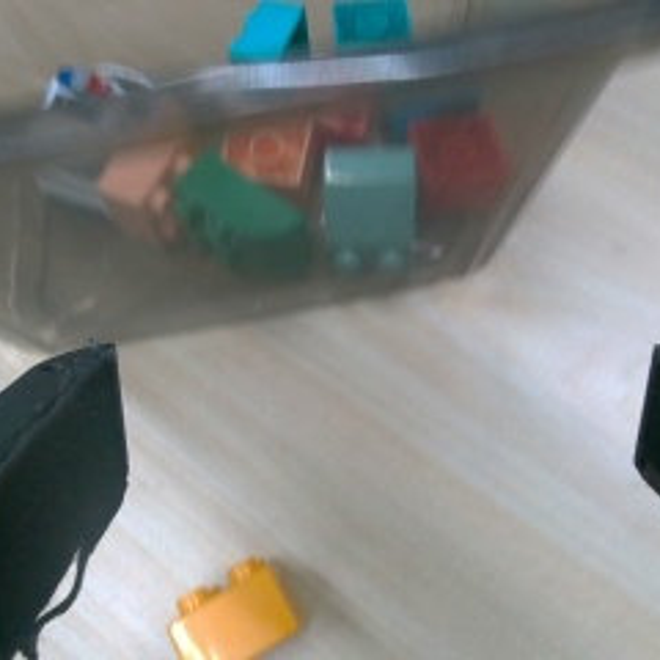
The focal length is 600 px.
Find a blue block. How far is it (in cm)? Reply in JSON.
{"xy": [276, 34], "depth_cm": 23.5}
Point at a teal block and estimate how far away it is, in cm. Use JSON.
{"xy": [367, 185], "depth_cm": 14.7}
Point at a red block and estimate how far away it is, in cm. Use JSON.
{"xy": [460, 158], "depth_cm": 14.8}
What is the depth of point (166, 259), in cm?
16.5
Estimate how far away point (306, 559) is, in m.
0.195
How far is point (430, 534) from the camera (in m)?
0.196
